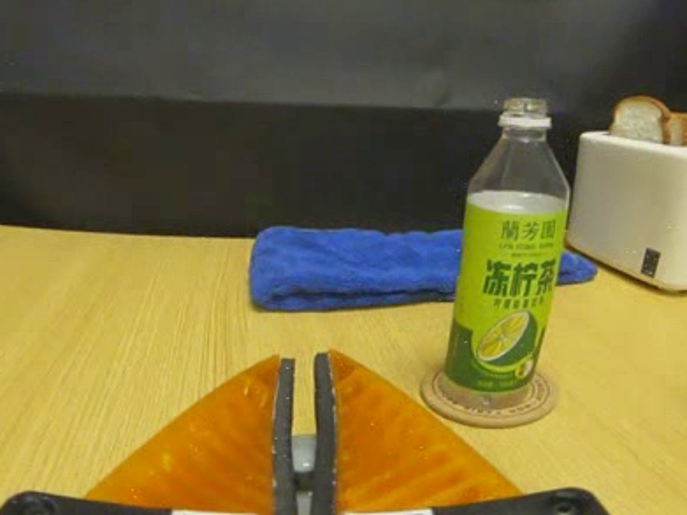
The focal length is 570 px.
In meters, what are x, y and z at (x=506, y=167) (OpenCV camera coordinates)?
(0.087, -0.051, 0.286)

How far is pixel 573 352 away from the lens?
40.6cm

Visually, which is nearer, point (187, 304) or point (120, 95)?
point (187, 304)

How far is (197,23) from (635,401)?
0.60 metres

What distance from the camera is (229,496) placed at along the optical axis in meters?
0.10

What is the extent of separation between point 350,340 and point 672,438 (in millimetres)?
250

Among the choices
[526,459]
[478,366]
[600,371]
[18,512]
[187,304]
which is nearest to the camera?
[18,512]

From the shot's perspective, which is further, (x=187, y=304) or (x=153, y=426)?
(x=187, y=304)

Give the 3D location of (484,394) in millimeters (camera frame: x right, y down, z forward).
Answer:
(85, 98, 329)

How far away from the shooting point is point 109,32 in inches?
22.36

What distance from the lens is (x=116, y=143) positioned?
60.9cm

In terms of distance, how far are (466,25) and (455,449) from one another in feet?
1.98

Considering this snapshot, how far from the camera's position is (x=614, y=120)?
1.894 ft

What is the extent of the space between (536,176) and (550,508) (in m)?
0.23

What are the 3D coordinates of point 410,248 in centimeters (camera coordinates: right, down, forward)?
(6.7, -0.9, 56.3)

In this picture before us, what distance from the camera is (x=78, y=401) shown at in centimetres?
30.9

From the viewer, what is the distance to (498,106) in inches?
24.43

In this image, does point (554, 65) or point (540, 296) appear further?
point (554, 65)

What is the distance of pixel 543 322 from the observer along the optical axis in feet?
1.03

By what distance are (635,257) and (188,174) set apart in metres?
0.50

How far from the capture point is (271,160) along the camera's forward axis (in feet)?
2.06

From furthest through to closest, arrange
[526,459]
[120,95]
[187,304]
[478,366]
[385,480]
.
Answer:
1. [120,95]
2. [187,304]
3. [478,366]
4. [526,459]
5. [385,480]

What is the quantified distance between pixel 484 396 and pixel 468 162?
0.39 m
